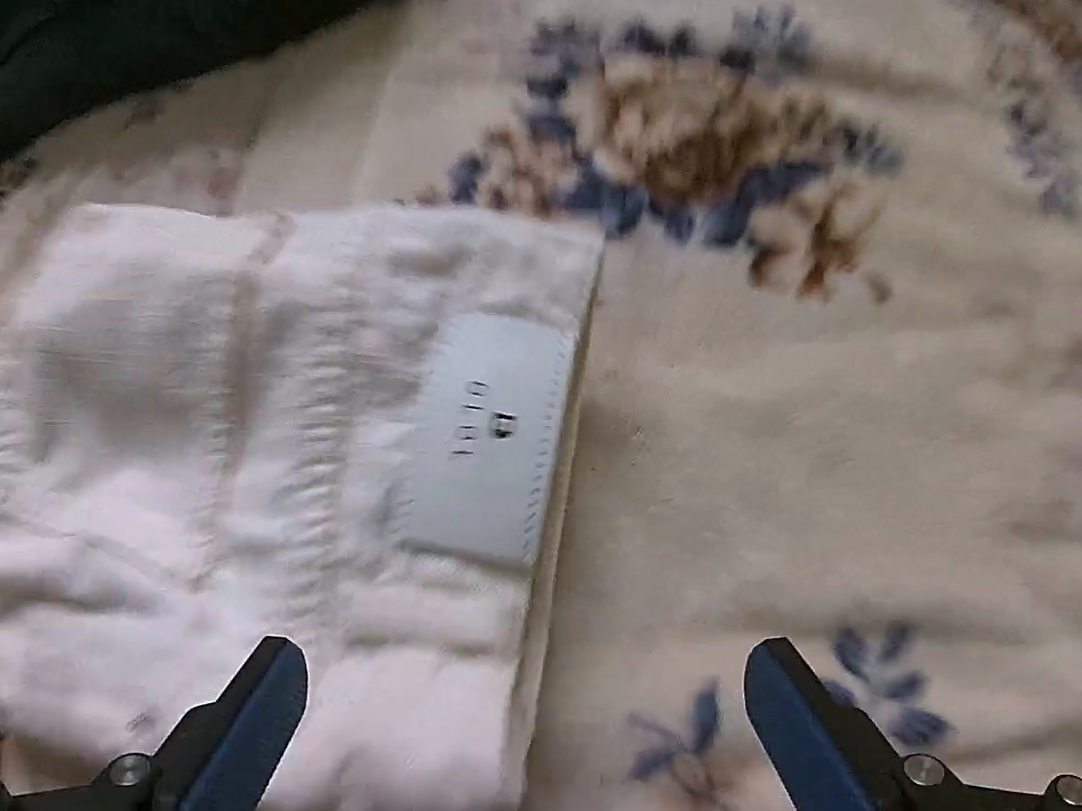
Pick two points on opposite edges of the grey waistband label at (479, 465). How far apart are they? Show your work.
Physical span ~ 6.8 cm
Opposite edges: (460, 558), (511, 316)
Span in pixels = sqrt((511 - 460)**2 + (558 - 316)**2) = 247 px
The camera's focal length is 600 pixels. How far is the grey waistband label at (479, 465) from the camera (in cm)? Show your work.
Depth = focal length * physical span / span in pixels = 600 * 6.8 / 247 = 16.5 cm
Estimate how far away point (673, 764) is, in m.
0.170
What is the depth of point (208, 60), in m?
0.277
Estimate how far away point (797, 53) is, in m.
0.227
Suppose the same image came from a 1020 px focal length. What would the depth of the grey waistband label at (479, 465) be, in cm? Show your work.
Depth = focal length * physical span / span in pixels = 1020 * 6.8 / 247 = 28.1 cm
